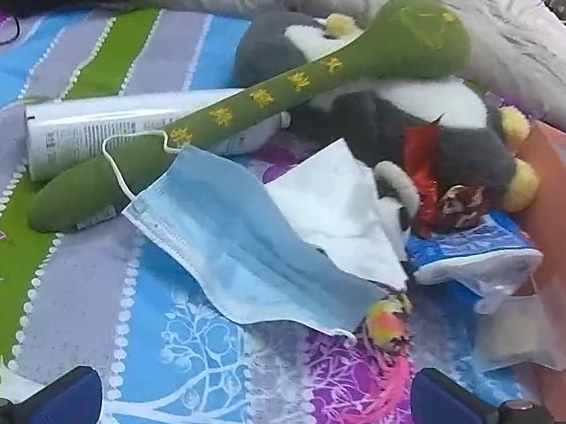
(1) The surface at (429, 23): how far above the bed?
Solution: It's 136 mm up.
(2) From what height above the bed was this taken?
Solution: The camera is at 266 mm.
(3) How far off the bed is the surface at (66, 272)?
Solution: Its height is 0 mm.
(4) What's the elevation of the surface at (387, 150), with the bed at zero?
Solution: It's 35 mm up.
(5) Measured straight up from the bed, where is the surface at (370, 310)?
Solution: It's 22 mm up.
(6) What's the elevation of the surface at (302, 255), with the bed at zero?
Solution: It's 31 mm up.
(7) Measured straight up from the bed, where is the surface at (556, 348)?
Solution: It's 32 mm up.
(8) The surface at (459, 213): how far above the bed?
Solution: Its height is 36 mm.
